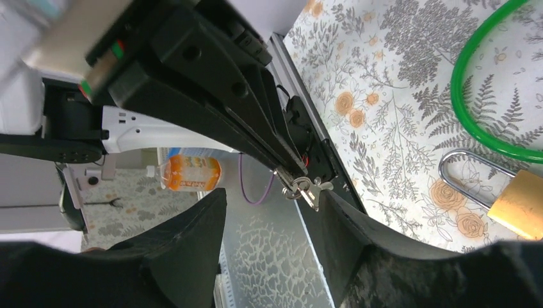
**how far ahead of the gripper tips is the brass padlock along its axis
Measure in centimeters.**
Still 4.8 cm.

**Should the hand be moved left or right to match up with the brass padlock?**
Right for the brass padlock.

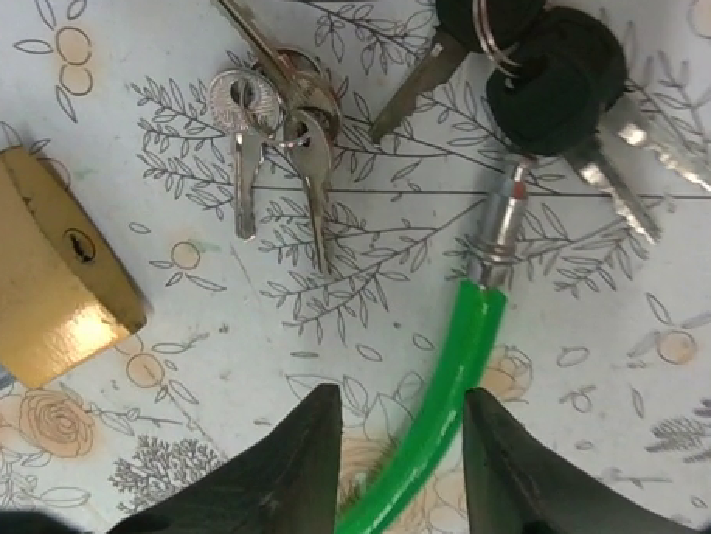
**how far ahead of the gripper tips is the padlock along its axis
Measure in centimeters.**
Still 4.2 cm.

**Should the hand be moved left or right to match up with the padlock?**
Left for the padlock.

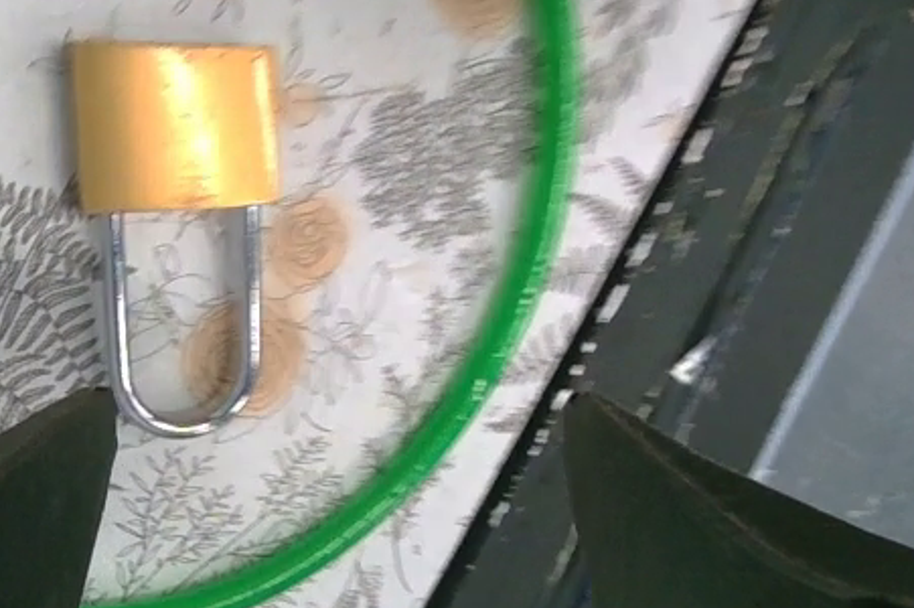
**how far ahead of the gripper tips is the brass padlock at 173,102 along its axis
Measure in centimeters.**
Still 10.8 cm.

**Should the hand be moved left or right to match up with the brass padlock at 173,102?**
Left for the brass padlock at 173,102.

